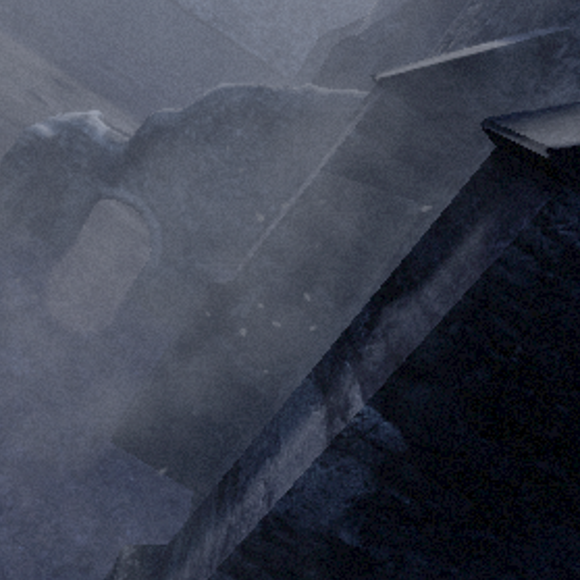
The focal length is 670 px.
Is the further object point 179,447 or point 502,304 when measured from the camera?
point 179,447

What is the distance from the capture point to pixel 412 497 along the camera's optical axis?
234 cm

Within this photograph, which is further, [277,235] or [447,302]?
[277,235]

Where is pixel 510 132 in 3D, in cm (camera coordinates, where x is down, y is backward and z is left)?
(-50, -221, -68)

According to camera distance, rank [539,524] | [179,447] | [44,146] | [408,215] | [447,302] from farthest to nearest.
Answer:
[44,146] > [179,447] > [408,215] > [539,524] > [447,302]

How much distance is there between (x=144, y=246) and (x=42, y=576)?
7807mm

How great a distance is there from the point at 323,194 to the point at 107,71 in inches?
771

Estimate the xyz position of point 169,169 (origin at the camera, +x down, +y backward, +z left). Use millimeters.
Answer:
(-1806, -9737, 1834)

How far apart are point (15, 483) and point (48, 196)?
5.23 meters

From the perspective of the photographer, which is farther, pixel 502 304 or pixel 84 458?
pixel 84 458

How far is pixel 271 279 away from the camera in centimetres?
666

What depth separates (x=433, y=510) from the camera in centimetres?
236

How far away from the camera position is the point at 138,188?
32.3 feet

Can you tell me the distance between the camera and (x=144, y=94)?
2391cm

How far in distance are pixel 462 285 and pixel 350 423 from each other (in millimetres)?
570

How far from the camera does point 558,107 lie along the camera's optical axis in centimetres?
243

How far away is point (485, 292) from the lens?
80.7 inches

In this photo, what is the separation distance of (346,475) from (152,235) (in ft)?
27.1

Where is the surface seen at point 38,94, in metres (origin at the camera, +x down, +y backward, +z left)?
(-4.97, -16.14, 6.42)

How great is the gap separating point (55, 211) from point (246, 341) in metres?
4.81

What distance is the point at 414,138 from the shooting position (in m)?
6.14

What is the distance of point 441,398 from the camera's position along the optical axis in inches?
86.1

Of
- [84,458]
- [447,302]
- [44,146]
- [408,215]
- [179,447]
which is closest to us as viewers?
[447,302]
